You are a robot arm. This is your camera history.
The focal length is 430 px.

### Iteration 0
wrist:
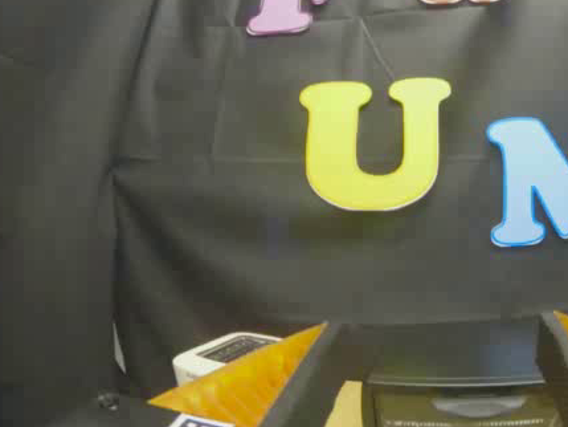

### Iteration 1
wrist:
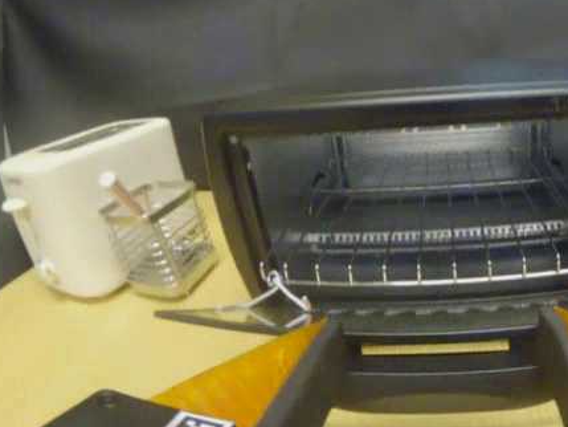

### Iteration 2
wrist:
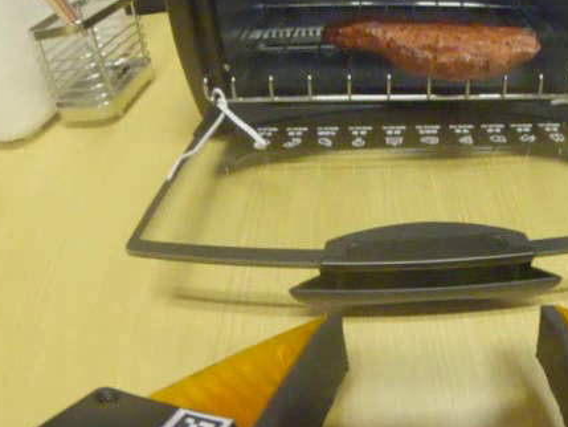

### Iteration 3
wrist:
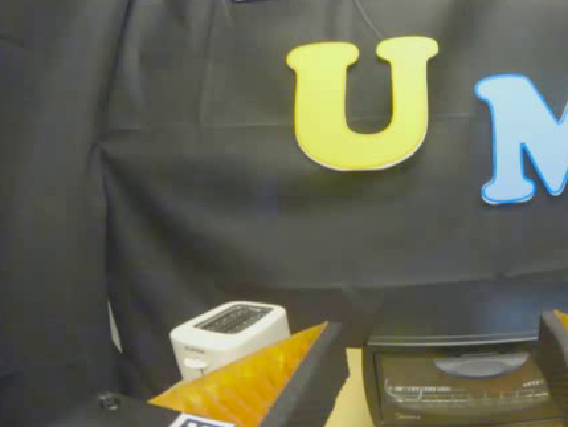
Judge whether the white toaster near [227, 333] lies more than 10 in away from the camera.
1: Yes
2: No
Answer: 1: Yes
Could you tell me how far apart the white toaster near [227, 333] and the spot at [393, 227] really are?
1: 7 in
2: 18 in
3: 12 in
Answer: 2: 18 in
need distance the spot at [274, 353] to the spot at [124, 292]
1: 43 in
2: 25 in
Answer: 1: 43 in
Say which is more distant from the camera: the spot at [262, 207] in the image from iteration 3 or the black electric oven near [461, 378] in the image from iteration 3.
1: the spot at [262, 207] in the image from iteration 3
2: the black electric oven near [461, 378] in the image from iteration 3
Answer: 1: the spot at [262, 207] in the image from iteration 3
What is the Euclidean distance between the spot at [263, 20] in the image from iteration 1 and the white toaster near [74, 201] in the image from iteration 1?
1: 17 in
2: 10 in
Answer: 1: 17 in
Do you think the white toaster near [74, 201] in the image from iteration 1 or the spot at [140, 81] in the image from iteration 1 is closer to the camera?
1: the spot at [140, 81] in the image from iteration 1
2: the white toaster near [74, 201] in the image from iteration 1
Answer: 2: the white toaster near [74, 201] in the image from iteration 1
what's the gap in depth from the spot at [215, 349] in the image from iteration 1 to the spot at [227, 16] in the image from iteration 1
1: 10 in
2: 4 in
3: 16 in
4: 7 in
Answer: 1: 10 in
